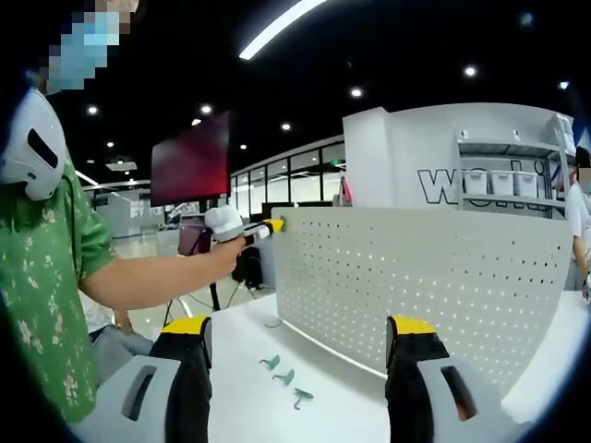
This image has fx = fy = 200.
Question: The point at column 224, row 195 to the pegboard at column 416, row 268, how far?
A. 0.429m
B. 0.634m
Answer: B

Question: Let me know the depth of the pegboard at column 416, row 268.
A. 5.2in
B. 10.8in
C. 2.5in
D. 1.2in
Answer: B

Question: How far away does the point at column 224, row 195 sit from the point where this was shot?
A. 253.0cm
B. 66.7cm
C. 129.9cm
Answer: B

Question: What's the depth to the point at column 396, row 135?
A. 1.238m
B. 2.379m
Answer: B

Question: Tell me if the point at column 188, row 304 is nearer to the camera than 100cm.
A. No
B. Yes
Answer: A

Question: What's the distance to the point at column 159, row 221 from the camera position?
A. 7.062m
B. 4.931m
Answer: B

